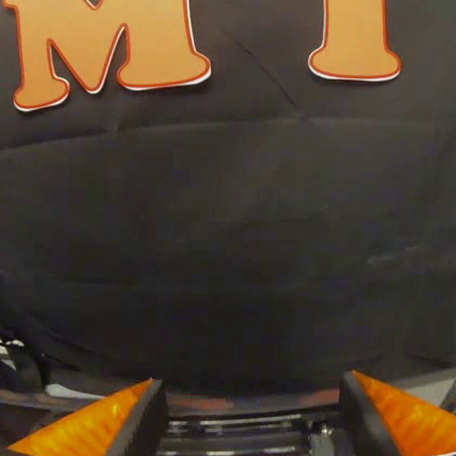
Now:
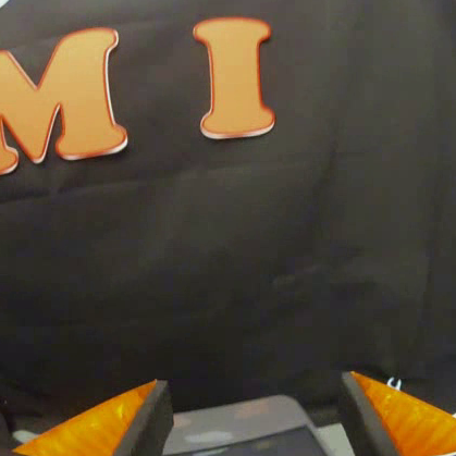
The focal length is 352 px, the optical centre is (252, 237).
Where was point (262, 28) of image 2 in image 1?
out of view
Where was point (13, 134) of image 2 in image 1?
[64, 60]
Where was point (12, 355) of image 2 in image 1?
[55, 310]
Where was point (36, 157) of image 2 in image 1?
[92, 87]
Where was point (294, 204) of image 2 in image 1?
[411, 171]
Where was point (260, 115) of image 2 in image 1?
[384, 59]
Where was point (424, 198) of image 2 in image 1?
out of view
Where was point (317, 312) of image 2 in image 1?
[408, 300]
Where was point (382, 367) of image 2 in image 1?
[455, 365]
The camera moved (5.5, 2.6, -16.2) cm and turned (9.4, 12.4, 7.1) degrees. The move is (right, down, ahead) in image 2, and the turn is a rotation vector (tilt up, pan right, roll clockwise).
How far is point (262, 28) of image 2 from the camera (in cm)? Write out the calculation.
Match in image 1: out of view, so can't triangulate
Depth by eye: about 70.6 cm
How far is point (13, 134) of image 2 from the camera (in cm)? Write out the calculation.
Match in image 1: (64, 60)
Lens distortion: too large to triangulate
Depth by eye: about 62.2 cm
